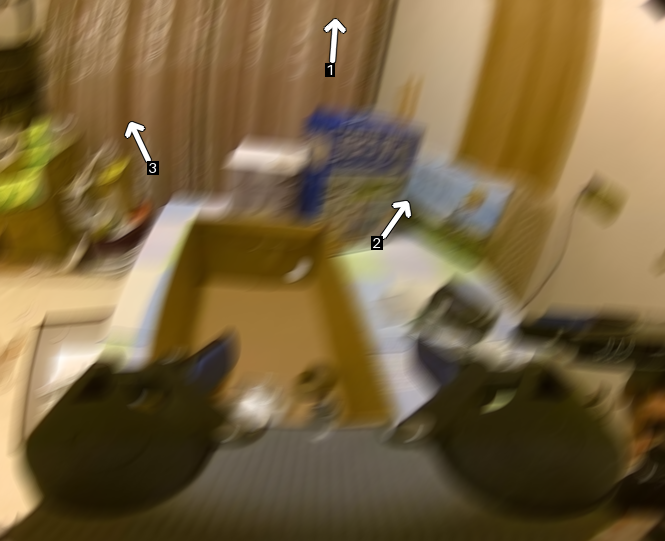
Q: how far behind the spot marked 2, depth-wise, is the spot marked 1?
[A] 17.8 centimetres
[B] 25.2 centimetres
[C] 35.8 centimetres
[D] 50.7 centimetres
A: C
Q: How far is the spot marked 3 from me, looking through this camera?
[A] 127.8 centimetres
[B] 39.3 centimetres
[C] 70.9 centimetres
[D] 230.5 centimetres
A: A
